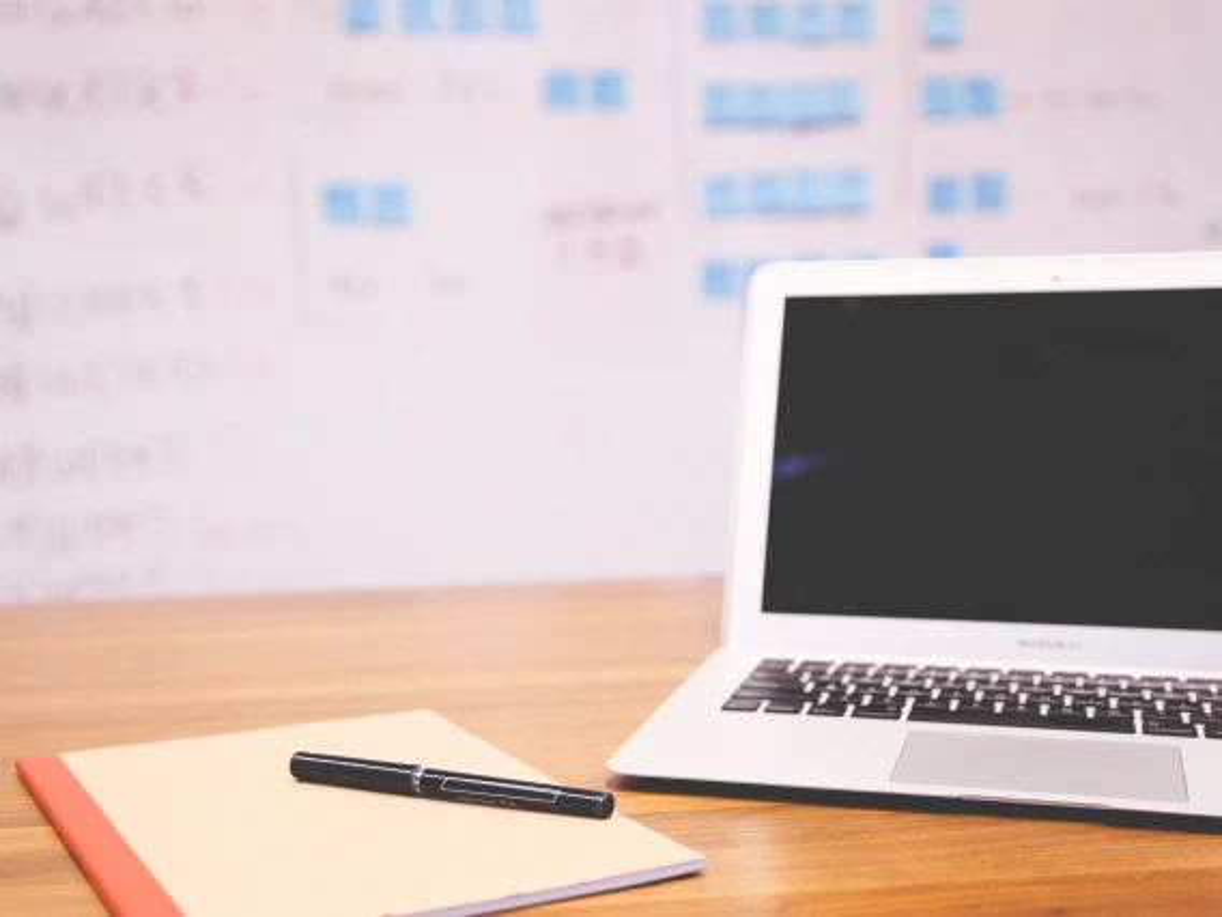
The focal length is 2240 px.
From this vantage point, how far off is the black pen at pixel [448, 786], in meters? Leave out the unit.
0.88
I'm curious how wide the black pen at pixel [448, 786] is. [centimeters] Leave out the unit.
1
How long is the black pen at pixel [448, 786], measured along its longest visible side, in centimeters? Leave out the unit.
13
